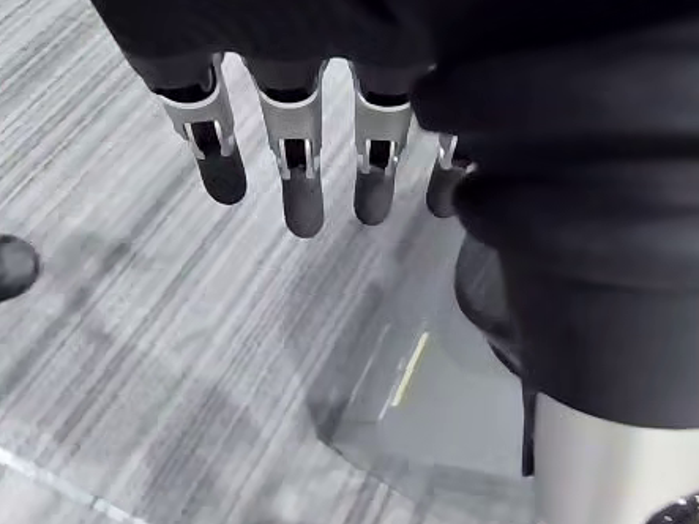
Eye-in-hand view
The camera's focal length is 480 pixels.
Operator: Checking: how far is the spot at [141, 458] from my camera right now in inches? Answer in JSON.
Robot: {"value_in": 20.2}
Operator: Could you work out the distance between the spot at [139, 153] and the spot at [141, 458] in inches? Answer in JSON.
Robot: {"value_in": 13.7}
Operator: What's the as-the-crow-flies distance from the spot at [30, 191] to the spot at [133, 261] in inches? Answer in JSON.
Robot: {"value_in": 5.1}
Operator: The spot at [133, 261] — depth in inches? Answer in JSON.
Robot: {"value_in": 22.4}
